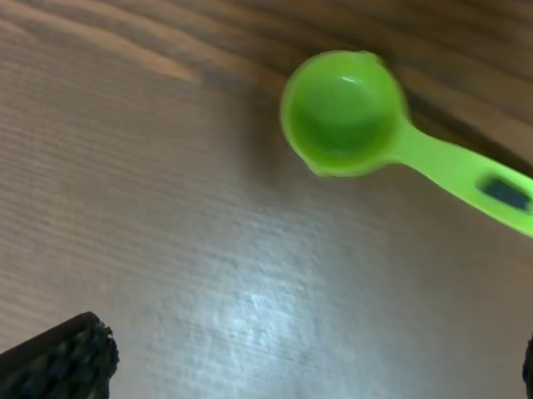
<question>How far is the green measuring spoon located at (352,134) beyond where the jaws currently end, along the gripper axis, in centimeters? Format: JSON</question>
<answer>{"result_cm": 9.5}</answer>
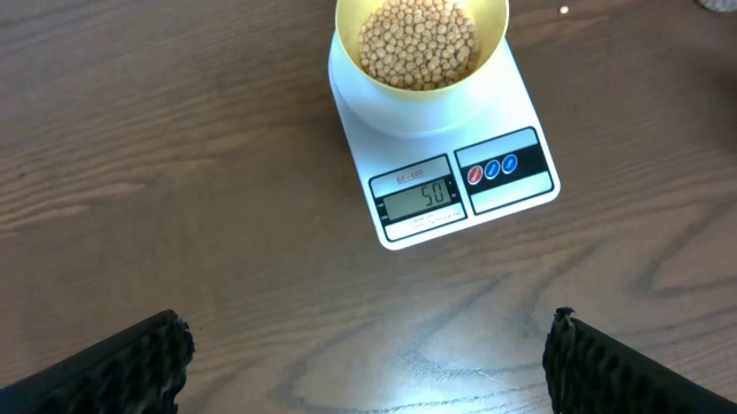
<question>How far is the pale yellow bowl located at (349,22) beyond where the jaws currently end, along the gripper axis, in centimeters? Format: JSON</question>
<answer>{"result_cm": 23.9}</answer>
